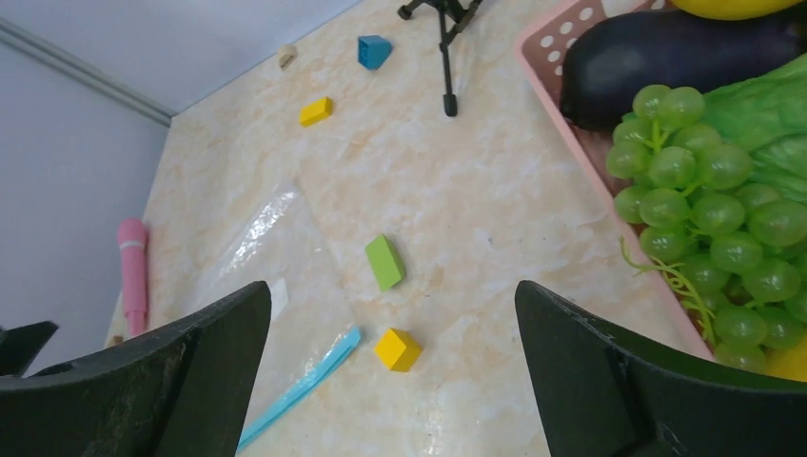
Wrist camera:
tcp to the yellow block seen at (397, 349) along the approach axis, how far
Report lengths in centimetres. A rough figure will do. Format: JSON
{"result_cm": 6}
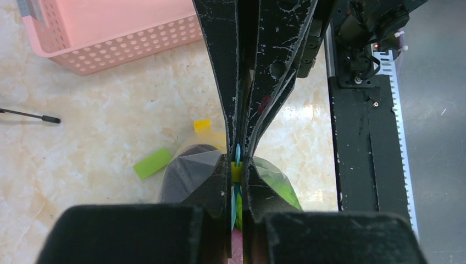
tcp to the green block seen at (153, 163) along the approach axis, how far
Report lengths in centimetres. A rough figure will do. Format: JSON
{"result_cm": 11}
